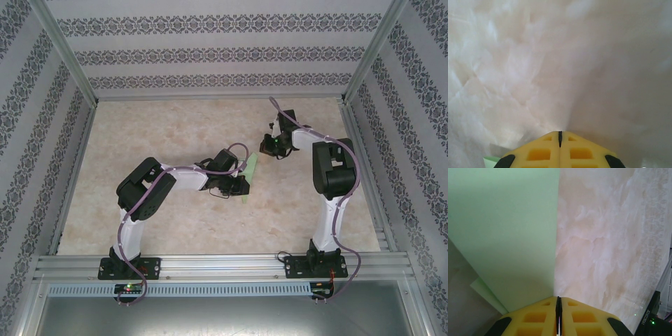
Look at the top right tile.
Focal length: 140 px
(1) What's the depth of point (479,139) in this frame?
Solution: 159 millimetres
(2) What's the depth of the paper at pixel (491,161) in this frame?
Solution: 135 millimetres
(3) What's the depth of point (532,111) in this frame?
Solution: 113 millimetres
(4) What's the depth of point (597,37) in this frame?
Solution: 81 millimetres
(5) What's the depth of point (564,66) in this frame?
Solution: 94 millimetres
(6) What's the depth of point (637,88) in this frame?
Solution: 74 millimetres
